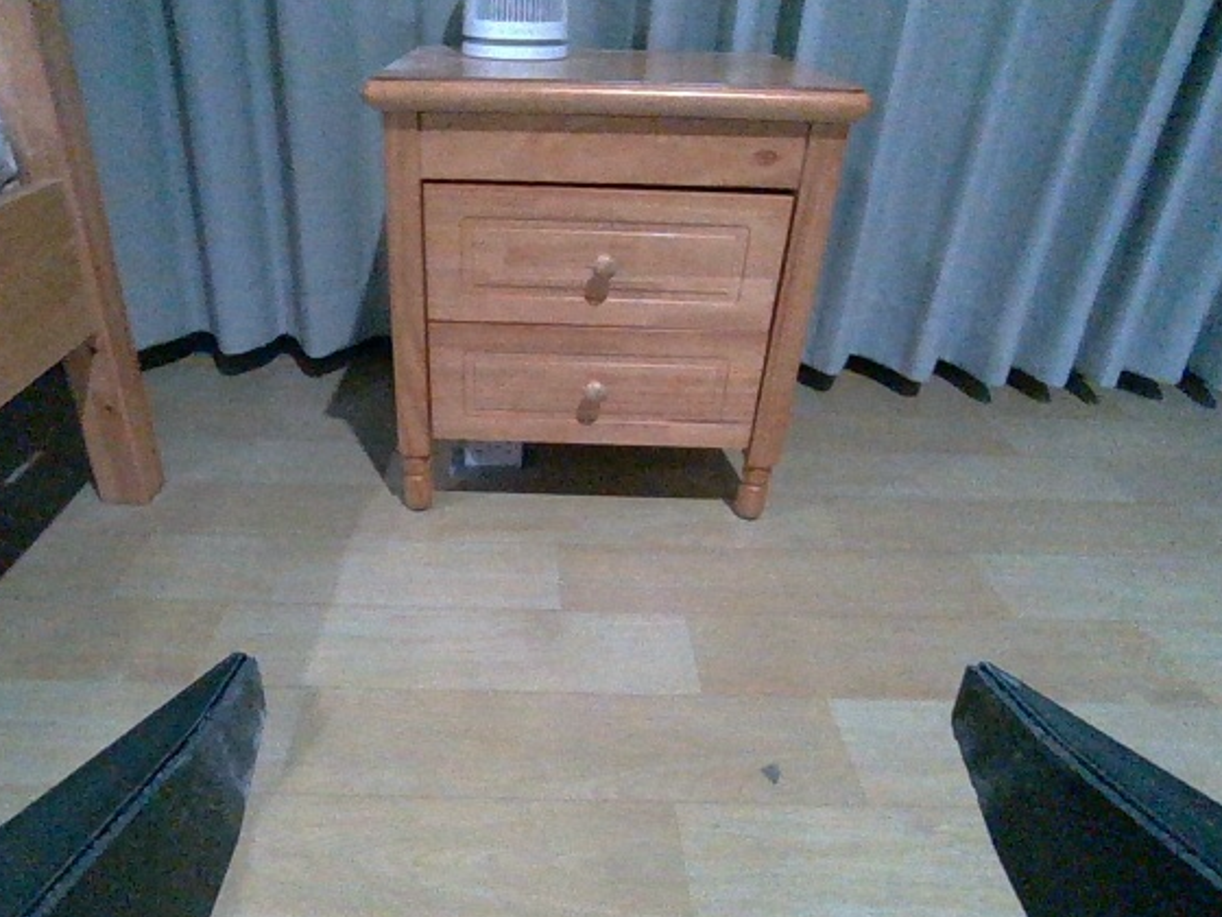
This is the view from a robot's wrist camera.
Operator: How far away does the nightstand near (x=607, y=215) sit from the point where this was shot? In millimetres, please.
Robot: 869 millimetres
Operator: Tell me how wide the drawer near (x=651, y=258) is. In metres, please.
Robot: 0.135 metres
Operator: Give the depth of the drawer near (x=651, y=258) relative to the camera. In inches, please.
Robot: 35.0 inches
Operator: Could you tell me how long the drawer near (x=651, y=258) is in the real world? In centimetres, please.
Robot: 36.1 centimetres
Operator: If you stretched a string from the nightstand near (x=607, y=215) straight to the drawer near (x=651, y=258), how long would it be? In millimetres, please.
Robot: 63 millimetres
